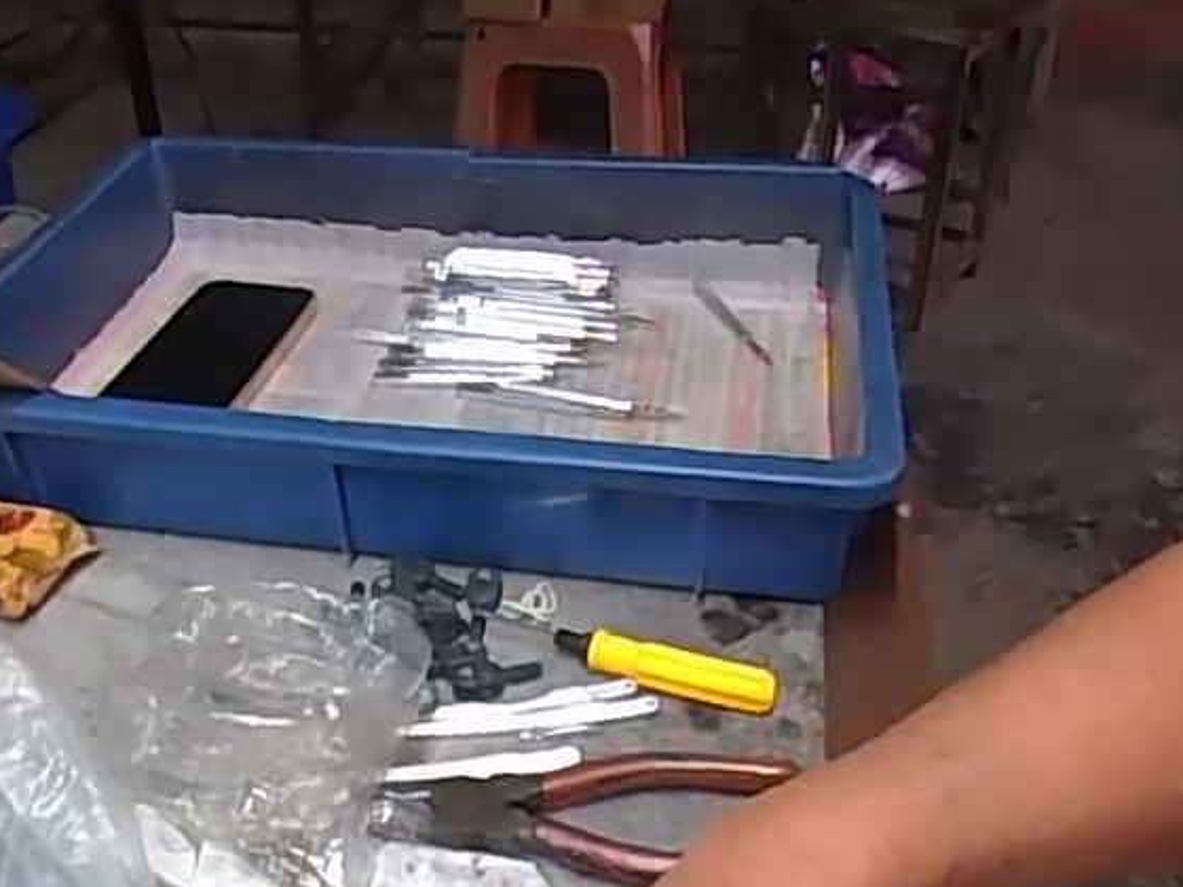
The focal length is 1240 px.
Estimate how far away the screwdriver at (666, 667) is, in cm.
47.1
